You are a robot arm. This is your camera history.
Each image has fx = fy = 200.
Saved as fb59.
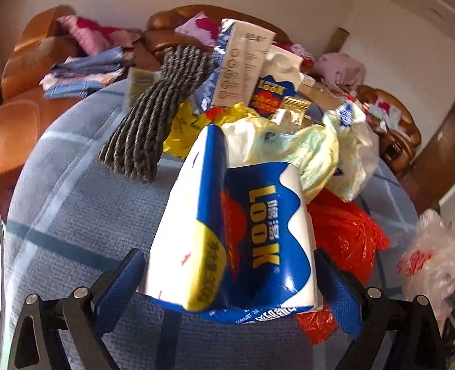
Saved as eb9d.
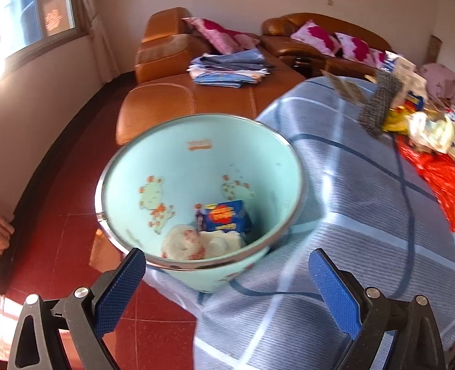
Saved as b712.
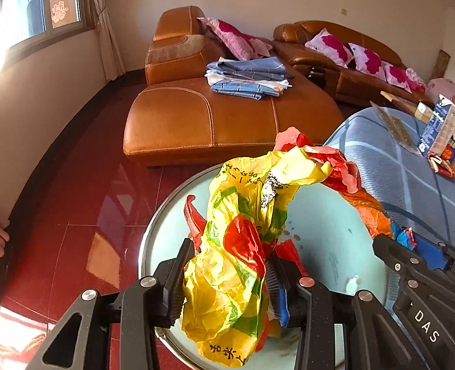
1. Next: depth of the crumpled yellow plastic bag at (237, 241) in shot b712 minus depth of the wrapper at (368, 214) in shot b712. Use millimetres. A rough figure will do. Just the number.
-49
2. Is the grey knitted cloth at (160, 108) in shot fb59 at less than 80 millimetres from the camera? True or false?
false
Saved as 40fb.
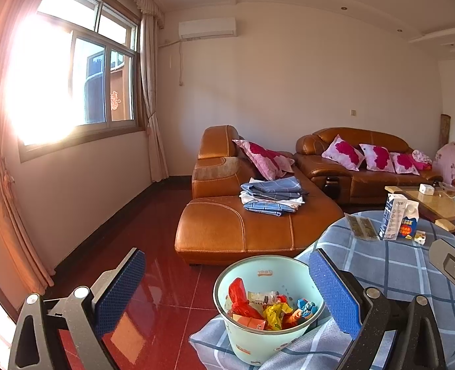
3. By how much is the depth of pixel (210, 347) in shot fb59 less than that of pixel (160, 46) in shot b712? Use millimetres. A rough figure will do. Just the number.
822
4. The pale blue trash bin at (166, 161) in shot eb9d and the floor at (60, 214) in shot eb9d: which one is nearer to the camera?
pale blue trash bin
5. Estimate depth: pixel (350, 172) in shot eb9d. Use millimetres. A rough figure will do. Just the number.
176
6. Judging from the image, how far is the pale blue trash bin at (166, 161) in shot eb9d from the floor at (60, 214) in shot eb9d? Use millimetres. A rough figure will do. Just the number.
1046
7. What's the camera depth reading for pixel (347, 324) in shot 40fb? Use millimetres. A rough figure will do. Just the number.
58
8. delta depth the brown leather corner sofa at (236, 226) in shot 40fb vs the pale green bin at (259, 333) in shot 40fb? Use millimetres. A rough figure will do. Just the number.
800
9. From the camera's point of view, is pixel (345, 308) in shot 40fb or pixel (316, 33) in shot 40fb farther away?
pixel (316, 33) in shot 40fb
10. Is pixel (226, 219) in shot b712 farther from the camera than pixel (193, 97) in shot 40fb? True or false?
false
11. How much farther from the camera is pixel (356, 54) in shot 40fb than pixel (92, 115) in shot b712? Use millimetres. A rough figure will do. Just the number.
641
